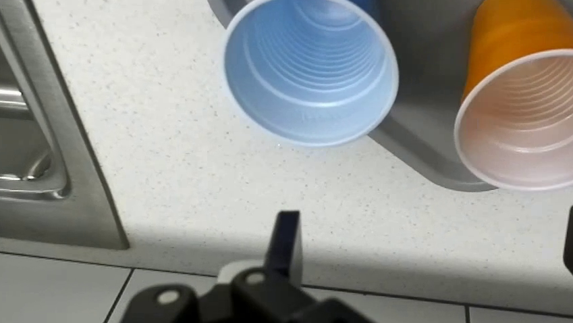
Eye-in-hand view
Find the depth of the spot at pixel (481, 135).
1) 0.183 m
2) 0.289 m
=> 2
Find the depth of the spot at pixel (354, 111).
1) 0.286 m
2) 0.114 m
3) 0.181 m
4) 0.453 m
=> 1
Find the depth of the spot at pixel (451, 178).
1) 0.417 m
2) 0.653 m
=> 1
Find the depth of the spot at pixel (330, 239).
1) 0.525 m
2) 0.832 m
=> 1
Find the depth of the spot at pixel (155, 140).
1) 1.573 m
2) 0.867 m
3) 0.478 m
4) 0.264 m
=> 3
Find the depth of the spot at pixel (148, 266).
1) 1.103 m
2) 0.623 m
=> 2
